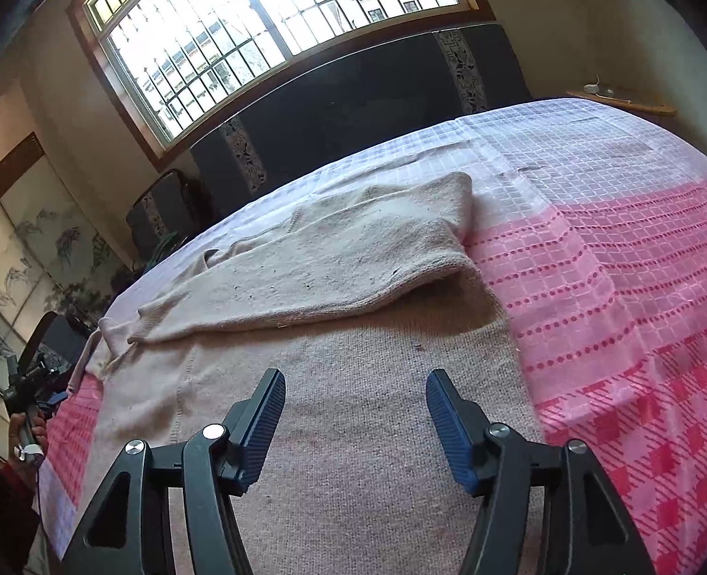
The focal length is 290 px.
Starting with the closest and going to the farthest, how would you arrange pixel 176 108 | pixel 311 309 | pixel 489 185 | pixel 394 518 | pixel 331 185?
pixel 394 518 → pixel 311 309 → pixel 489 185 → pixel 331 185 → pixel 176 108

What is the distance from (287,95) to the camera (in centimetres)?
101.4

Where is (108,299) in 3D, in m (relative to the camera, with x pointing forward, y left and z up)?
(1.507, 1.756, -0.057)

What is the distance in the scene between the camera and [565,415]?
0.298 feet

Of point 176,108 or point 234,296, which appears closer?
point 234,296

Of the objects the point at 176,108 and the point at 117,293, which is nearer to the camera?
the point at 176,108

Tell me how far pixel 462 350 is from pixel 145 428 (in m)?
0.260

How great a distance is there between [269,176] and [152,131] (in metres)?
1.000

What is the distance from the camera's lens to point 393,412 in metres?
0.123

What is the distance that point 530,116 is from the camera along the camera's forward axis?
325mm

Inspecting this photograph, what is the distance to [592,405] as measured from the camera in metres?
0.086

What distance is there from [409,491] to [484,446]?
4.8 cm

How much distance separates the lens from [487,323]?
133mm

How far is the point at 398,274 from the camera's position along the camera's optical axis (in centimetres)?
17.6

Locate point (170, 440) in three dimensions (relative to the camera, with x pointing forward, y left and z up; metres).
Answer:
(0.161, 0.138, -0.112)

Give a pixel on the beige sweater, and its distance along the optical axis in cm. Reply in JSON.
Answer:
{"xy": [356, 357], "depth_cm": 15.4}

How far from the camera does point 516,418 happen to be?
0.096 m

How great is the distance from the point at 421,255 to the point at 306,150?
1153mm
